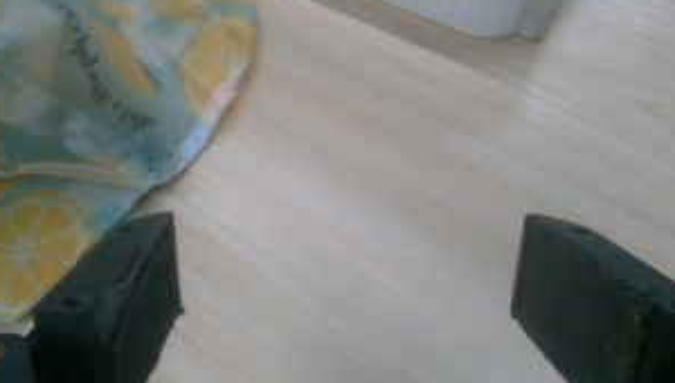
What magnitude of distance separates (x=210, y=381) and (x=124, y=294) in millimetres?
100

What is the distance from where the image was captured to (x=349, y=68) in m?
0.23

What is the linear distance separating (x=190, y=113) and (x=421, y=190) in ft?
0.33

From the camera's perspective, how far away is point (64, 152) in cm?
18.5

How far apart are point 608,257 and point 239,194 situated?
5.45 inches

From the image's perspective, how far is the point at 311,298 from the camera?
0.17 meters

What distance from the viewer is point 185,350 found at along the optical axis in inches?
6.39

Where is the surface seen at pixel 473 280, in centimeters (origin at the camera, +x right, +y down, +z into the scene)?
(4.8, 3.2, 17.6)

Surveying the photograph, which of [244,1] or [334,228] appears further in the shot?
[244,1]

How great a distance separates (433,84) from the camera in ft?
0.72

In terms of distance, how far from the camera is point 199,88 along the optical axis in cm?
21.1

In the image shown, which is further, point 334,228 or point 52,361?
point 334,228

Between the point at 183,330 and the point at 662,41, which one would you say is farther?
the point at 662,41

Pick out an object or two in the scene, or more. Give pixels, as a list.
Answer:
- bag (16,107)

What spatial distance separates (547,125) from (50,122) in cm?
19.6

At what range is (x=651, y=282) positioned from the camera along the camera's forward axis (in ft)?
0.25

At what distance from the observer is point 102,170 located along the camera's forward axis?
0.18m

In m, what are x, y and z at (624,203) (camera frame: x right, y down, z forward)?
(0.108, 0.005, 0.192)
